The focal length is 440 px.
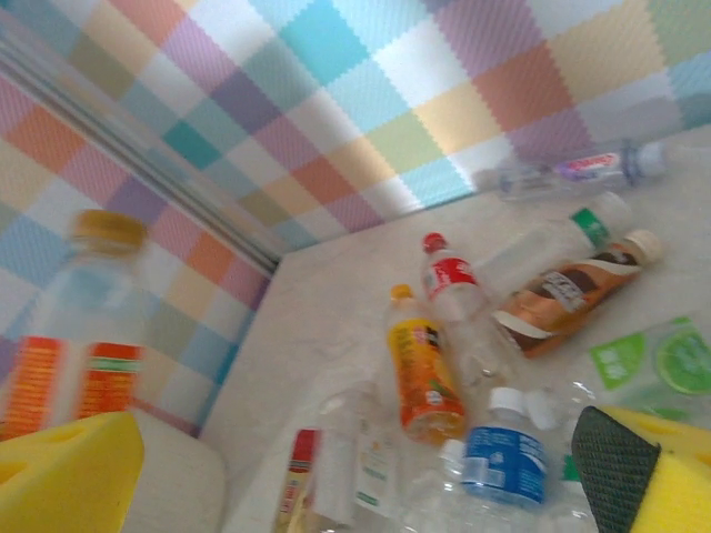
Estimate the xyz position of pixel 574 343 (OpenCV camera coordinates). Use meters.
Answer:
(0.217, 0.073, 0.418)

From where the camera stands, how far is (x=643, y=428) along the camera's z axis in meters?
0.078

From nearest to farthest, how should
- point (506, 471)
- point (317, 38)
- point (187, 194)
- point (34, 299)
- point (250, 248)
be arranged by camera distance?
point (506, 471) < point (317, 38) < point (34, 299) < point (187, 194) < point (250, 248)

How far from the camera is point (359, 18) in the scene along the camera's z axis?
19.64 inches

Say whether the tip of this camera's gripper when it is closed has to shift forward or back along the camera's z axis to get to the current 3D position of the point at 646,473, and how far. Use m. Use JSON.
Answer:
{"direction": "back", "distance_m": 0.022}

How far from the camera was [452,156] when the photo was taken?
61.9 centimetres

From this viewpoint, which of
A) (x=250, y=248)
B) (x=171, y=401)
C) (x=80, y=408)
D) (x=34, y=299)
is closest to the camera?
(x=80, y=408)

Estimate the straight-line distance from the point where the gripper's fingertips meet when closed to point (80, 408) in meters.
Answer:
0.189

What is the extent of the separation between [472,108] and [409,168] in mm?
141

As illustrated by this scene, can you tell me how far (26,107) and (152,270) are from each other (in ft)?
1.102

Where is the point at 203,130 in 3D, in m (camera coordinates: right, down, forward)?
(-0.246, -0.232, 0.732)

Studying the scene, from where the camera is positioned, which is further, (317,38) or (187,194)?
(187,194)

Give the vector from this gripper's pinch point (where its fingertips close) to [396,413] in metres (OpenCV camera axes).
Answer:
(0.052, 0.137, 0.421)

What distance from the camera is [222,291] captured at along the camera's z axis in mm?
926

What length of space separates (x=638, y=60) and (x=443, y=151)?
0.796ft

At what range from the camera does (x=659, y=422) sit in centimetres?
8.1

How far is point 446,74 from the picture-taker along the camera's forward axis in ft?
1.716

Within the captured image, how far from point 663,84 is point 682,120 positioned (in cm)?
5.3

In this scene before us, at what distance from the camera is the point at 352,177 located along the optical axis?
2.353 feet

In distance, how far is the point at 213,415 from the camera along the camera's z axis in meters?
0.775

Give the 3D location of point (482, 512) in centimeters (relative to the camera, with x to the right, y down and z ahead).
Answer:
(11.8, 21.8, 38.6)

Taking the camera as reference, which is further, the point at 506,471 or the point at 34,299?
the point at 34,299

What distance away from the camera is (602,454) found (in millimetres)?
83

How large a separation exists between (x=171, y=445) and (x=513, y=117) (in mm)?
612

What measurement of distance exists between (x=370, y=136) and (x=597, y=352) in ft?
1.389

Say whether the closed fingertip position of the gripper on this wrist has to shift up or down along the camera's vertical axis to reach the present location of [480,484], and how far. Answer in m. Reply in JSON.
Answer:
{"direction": "down", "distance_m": 0.136}

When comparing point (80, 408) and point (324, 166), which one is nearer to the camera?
point (80, 408)
